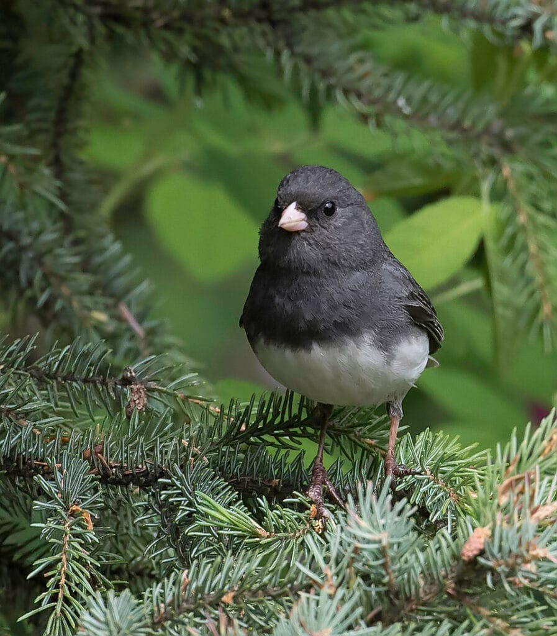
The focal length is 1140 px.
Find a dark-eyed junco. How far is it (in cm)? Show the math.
Position in the image: (336, 305)
Edges: (300, 168), (387, 473)
Size in pixels = √((387 - 300)² + (473 - 168)²) = 317 px
Physical size ≈ 9.8 cm
Depth = focal length · physical size / size in pixels = 1140 · 9.8 / 317 = 35.2 cm
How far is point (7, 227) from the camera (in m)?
0.378
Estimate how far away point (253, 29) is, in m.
0.397
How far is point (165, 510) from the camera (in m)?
0.298
